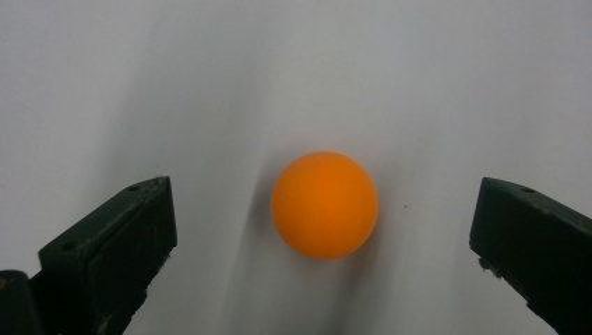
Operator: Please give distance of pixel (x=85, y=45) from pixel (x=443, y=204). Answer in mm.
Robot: 209 millimeters or so.
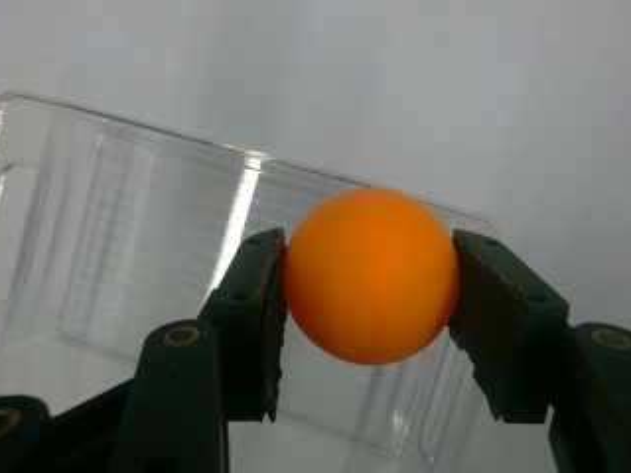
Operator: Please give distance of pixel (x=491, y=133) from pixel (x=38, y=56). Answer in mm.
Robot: 328 millimeters or so.
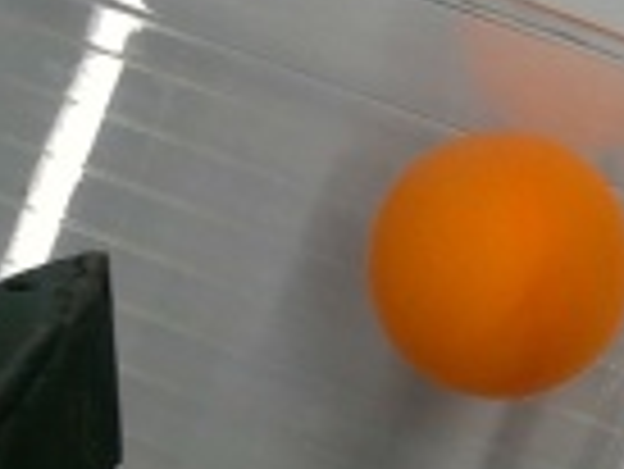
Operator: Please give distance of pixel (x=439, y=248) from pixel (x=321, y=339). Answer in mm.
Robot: 50 millimeters or so.
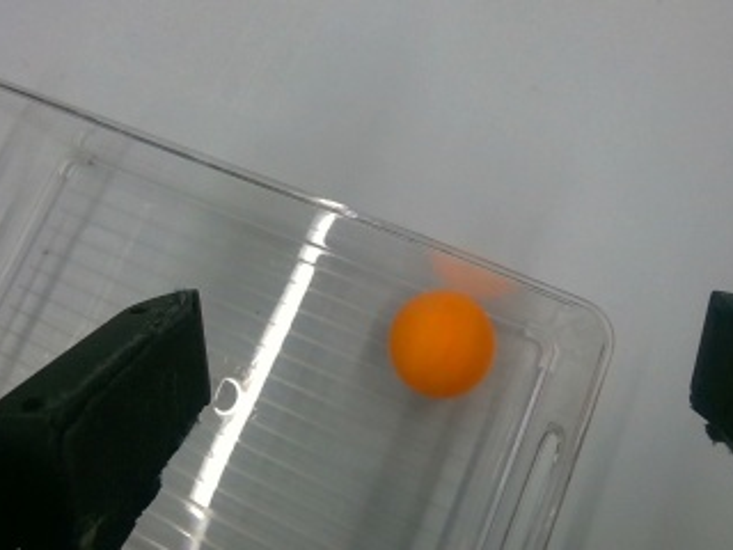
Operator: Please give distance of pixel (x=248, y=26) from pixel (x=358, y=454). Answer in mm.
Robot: 225 millimeters or so.
